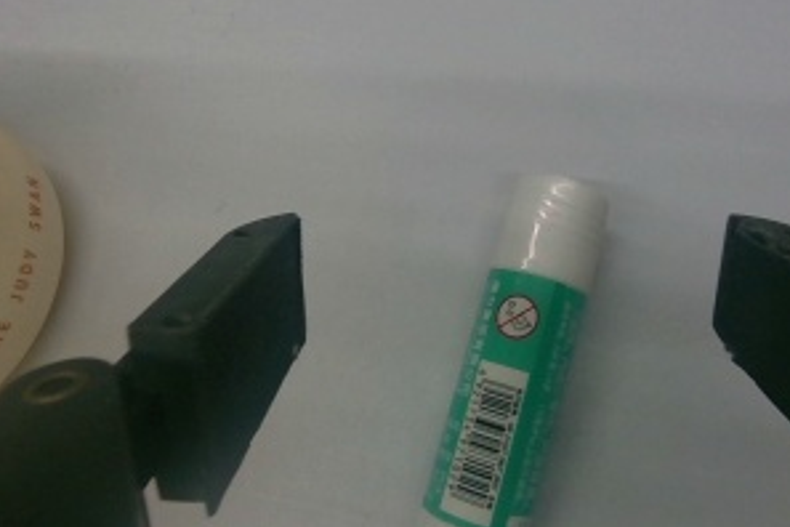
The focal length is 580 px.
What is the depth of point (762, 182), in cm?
15.7
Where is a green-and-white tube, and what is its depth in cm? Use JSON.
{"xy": [517, 365], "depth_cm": 12.9}
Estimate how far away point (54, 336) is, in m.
0.171
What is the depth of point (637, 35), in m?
0.176
